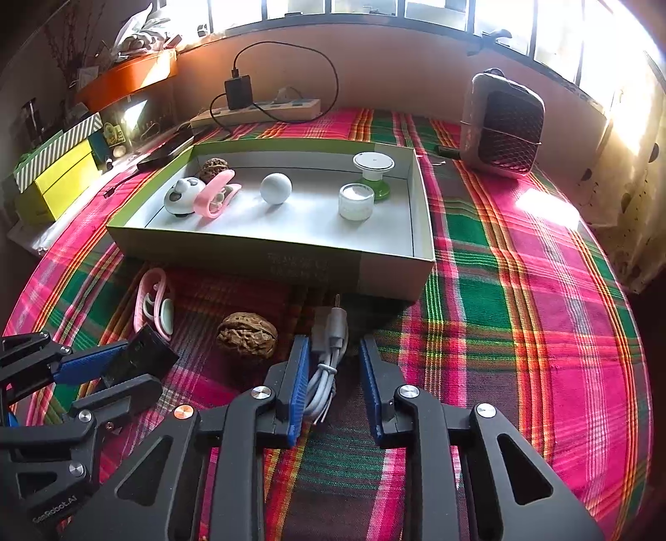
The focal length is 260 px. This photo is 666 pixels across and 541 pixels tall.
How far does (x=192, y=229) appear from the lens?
0.622 ft

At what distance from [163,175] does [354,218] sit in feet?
0.640

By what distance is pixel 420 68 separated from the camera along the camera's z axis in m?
0.348

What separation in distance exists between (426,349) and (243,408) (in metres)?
0.099

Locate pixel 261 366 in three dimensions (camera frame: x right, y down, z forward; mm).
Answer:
(-36, 45, 123)

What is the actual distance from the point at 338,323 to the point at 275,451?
0.226 feet

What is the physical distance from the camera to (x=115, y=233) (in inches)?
5.89

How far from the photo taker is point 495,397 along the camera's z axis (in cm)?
10.7

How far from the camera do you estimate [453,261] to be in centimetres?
16.8

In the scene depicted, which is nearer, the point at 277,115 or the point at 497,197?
the point at 497,197

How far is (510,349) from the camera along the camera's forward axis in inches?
4.87

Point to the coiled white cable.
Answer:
(323, 377)

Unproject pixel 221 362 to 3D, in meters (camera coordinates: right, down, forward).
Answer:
(-0.059, 0.045, 0.124)

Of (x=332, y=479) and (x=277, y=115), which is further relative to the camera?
(x=277, y=115)

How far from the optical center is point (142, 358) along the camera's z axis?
10.0 centimetres

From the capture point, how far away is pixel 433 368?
12.1 cm

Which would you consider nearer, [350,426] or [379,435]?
[379,435]

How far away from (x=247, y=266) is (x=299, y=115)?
34.8cm
